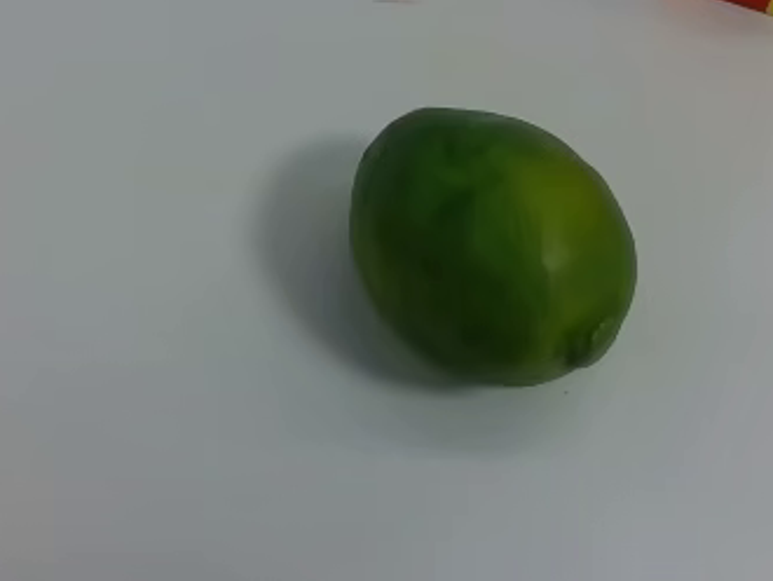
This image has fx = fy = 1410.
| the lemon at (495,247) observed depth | 28 cm. |
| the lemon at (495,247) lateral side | Right. |
